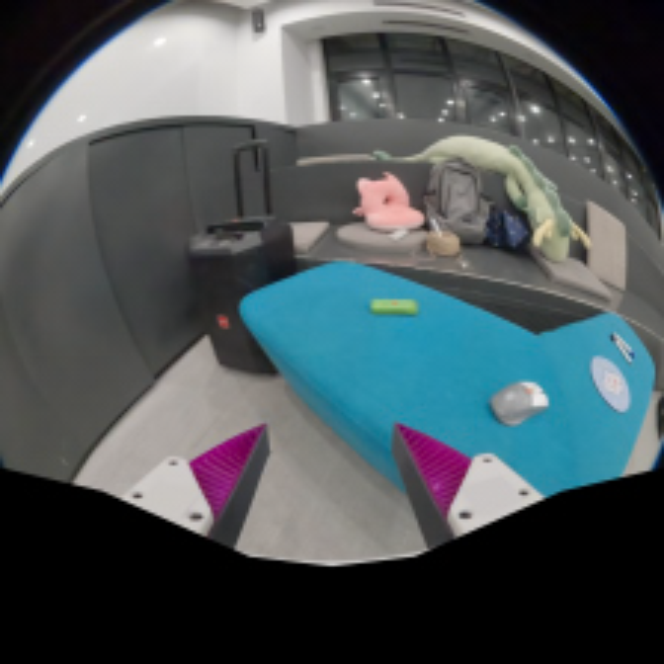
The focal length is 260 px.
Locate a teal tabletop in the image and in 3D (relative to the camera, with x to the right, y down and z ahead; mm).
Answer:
[416, 351], at (166, 40, 493)

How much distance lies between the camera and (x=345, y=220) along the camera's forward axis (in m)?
1.412

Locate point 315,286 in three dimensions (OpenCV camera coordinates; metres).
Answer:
(-0.049, -0.134, 0.766)

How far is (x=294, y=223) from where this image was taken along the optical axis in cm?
145.4

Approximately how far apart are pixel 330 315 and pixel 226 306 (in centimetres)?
42.4

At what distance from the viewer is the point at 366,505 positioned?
62.3 cm

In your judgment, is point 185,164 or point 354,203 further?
point 354,203

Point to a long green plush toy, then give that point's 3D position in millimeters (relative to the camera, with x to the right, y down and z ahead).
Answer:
(484, 152), at (809, -947, 932)

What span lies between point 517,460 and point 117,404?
1.300m

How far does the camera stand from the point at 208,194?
1.070 m

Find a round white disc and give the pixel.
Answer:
[612, 383]

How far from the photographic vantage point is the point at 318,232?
1216mm

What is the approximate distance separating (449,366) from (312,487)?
54.1 centimetres

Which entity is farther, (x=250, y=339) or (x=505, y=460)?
(x=250, y=339)

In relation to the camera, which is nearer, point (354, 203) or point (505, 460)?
point (505, 460)

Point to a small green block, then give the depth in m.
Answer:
(389, 300), 0.626 m

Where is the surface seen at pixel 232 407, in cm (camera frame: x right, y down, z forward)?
(-38.3, 29.5, 91.7)

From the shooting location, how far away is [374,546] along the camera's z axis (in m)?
0.507

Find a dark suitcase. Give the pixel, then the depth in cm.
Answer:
(238, 283), 77.3 cm

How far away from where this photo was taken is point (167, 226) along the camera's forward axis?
0.902m

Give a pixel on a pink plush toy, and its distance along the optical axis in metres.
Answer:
[383, 203], 1.192 metres

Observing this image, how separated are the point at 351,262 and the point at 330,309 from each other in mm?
343

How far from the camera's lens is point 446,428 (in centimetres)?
34.4
